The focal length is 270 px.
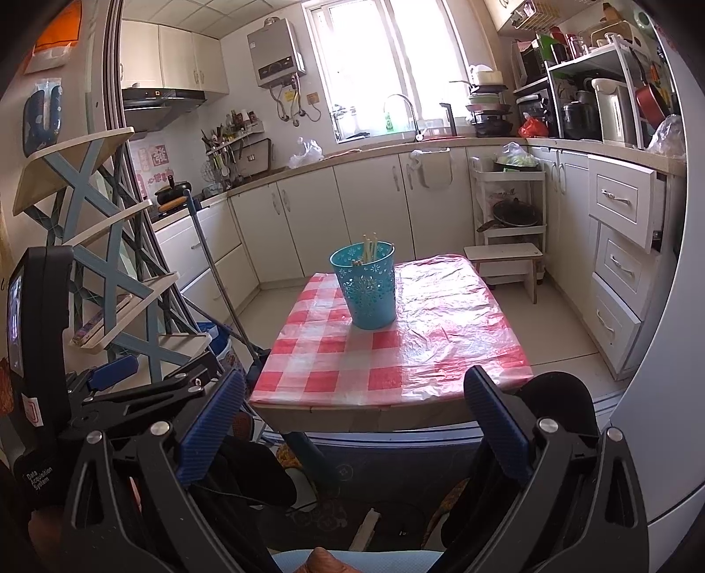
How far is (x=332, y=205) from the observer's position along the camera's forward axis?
5.037 feet

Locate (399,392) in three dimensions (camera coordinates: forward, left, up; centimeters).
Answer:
(41.3, -7.2, -15.6)

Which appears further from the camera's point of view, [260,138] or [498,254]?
[260,138]

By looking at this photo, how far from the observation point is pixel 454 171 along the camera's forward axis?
50.83 inches

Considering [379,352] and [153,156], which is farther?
[153,156]

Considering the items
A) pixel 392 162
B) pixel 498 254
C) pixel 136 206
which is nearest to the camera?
pixel 136 206

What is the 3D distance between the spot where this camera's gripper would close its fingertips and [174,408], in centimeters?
9.6

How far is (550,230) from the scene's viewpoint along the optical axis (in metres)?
1.092

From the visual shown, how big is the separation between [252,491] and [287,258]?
1526mm

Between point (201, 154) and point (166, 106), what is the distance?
75.7cm

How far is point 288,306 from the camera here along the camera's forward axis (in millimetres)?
1684

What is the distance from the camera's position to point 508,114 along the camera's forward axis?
1251mm

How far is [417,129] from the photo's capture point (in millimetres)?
1560

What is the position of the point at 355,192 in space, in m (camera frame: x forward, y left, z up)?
(1.471, -0.007, 0.585)

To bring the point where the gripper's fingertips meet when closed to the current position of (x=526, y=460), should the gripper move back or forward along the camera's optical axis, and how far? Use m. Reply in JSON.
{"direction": "back", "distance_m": 0.071}

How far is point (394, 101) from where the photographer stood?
1605 mm

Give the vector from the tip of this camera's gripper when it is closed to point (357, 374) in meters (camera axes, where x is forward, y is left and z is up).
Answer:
(0.345, -0.003, -0.105)

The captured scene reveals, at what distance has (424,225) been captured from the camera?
4.898ft

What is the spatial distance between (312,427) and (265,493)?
0.228 m

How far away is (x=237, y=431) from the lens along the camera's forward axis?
626mm

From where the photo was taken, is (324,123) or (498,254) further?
(324,123)

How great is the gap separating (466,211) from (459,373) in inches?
48.56

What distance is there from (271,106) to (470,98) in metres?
1.477

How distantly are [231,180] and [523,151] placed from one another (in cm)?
205.9

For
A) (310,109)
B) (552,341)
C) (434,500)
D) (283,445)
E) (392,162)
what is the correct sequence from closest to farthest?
(434,500)
(283,445)
(552,341)
(392,162)
(310,109)

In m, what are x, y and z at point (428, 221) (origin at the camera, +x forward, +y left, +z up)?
(1.475, -0.426, 0.427)

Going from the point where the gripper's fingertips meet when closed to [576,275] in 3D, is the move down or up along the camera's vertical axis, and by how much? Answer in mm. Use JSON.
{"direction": "up", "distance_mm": 125}
